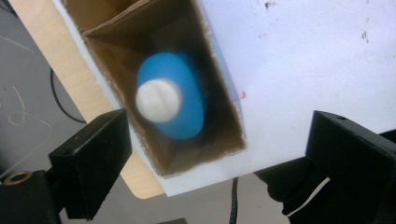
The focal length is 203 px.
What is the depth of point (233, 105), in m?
0.172
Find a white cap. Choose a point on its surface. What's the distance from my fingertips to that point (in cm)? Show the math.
Where the fingertips would meet: pixel (216, 123), depth ~ 11.2 cm
White cap: pixel (158, 100), depth ~ 14.5 cm
Ahead = object depth - fingertip depth = 14.5 - 11.2 = 3.3 cm
Right of the fingertips ~ -3.8 cm
Down from the fingertips ~ -1.5 cm
Distance = sqrt(ahead**2 + right**2 + down**2) = sqrt(3.3**2 + (-3.8)**2 + (-1.5)**2) = 5.3 cm
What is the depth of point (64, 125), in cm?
113.6
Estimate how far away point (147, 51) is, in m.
0.281
